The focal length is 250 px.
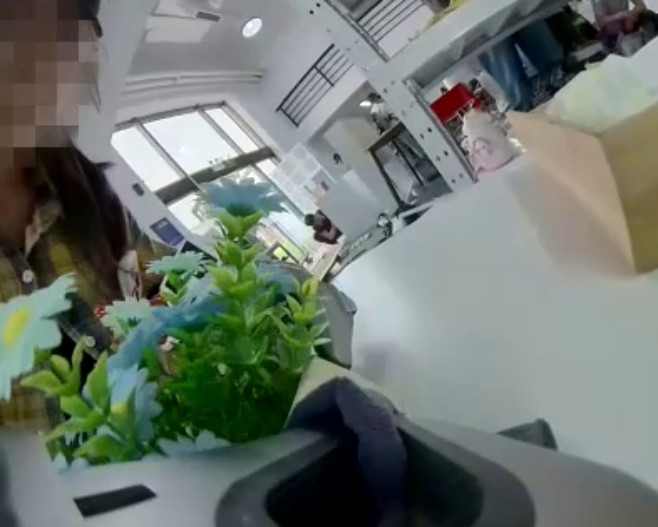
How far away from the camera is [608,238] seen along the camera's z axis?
0.102m

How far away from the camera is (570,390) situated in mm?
71

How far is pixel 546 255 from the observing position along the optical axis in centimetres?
14.2

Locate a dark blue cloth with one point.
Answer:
[364, 435]

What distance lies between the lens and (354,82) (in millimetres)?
5862

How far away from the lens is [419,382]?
155 mm

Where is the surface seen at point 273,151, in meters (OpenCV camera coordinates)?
(-1.497, -2.933, 6.571)

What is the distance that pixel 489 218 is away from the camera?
256 mm

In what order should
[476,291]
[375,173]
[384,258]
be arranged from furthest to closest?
1. [375,173]
2. [384,258]
3. [476,291]

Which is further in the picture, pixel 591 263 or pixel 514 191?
pixel 514 191

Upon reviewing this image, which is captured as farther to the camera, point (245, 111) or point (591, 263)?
point (245, 111)

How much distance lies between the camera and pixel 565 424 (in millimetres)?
63

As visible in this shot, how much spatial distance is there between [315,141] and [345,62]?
7.566 ft

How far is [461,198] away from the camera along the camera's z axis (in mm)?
395

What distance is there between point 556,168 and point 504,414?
203 millimetres

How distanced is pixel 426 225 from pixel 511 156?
41.7 cm

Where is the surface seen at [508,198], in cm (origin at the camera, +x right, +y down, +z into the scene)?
(21.1, -8.5, 25.6)

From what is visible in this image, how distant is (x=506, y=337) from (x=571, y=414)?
63 mm
